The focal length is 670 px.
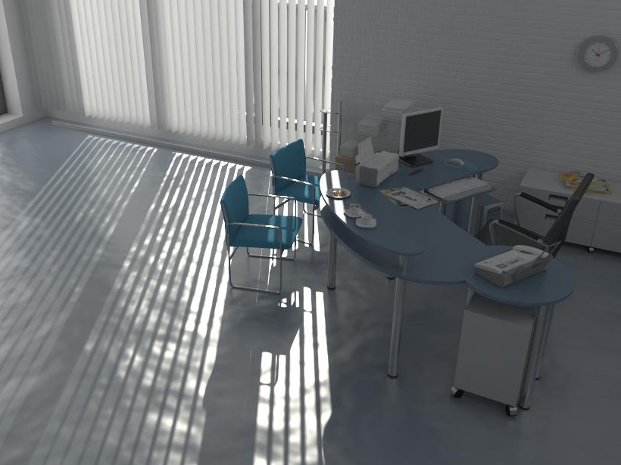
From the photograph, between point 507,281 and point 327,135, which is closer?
point 507,281

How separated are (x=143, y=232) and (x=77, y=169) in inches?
68.9

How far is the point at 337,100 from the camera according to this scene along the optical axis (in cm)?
651

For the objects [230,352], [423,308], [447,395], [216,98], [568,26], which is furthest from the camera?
[216,98]

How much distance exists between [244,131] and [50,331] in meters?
3.51

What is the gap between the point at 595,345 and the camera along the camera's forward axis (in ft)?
14.7

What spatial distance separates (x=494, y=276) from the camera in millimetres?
3646

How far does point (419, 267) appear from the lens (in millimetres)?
3807

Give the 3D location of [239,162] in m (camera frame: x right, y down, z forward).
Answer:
(-0.77, -0.76, 7.26)

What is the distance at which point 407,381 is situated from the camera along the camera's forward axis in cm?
410

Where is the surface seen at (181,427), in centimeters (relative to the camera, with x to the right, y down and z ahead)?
(-71, 108, 370)

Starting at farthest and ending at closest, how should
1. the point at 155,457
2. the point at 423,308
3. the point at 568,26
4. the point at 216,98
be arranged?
the point at 216,98 → the point at 568,26 → the point at 423,308 → the point at 155,457

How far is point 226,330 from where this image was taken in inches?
178

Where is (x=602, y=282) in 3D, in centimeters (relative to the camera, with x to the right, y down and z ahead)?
(220, 38, 517)

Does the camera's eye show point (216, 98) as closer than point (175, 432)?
No

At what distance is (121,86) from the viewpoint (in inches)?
303

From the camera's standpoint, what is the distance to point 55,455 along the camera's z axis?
11.5 feet

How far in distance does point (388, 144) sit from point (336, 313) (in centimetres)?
232

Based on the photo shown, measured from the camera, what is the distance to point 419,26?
19.3ft

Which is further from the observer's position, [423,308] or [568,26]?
[568,26]

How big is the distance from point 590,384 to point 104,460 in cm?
283

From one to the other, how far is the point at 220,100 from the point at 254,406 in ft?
14.0

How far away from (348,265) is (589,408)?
2.04 m
